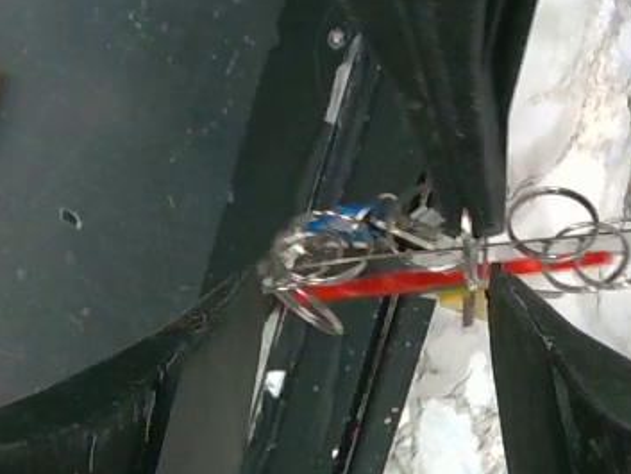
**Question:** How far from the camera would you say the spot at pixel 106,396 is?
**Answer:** 8.9 cm.

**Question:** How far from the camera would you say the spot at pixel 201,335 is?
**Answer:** 11.2 cm.

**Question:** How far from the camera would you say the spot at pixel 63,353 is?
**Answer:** 52.4 cm.

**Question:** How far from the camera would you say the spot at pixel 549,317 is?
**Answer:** 11.4 cm.

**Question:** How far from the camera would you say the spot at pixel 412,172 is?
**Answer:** 38.4 cm.

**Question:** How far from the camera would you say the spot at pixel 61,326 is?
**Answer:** 52.7 cm.

